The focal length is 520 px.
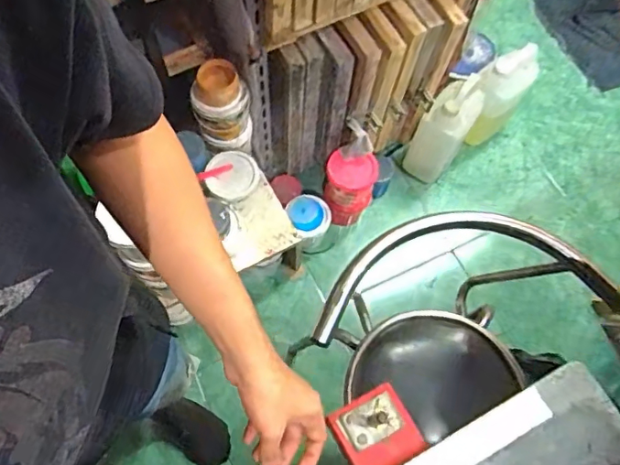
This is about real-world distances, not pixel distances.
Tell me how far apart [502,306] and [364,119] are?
745 mm

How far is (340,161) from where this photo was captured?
4.482ft

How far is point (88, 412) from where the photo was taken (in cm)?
35.9

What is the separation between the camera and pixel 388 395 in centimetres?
56.5

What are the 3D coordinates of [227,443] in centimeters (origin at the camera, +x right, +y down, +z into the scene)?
(-21.1, 54.0, 131.6)

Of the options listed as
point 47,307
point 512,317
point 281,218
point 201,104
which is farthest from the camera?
point 512,317

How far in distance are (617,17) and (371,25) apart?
123.1 cm

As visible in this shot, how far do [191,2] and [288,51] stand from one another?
9.13 inches

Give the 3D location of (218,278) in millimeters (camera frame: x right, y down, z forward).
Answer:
(-79, 40, 445)

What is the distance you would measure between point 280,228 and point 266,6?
585mm

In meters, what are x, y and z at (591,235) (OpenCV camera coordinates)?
(0.855, 0.010, 1.635)

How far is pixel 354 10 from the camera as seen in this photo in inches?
42.23

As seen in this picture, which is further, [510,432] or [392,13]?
[392,13]

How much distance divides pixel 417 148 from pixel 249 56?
62.1cm

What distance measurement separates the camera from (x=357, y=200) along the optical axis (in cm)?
143.9

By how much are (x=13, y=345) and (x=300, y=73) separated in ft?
3.257

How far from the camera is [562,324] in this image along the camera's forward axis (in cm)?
154.9

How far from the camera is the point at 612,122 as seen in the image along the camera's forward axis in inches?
70.60

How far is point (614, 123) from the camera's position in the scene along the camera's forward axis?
5.882 feet

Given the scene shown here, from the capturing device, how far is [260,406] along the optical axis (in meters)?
0.472

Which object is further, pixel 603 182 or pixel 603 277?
pixel 603 182

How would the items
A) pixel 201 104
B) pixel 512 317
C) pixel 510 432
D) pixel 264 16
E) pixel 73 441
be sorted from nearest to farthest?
pixel 73 441 → pixel 510 432 → pixel 264 16 → pixel 201 104 → pixel 512 317

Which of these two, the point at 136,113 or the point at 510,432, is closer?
the point at 136,113
